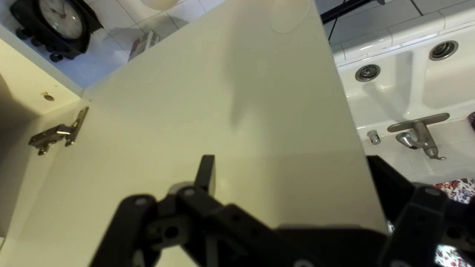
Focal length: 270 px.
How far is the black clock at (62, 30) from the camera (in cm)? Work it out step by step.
Actual span: about 22.5 cm
Endpoints: (16, 30), (94, 30)
Span in pixels = 94 - 16 = 78 px
Distance from the camera = focal length * actual span / span in pixels = 270 * 22.5 / 78 = 77.9 cm
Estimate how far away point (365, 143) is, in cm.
146.1
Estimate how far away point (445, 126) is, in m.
1.368
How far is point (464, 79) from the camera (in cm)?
126.6
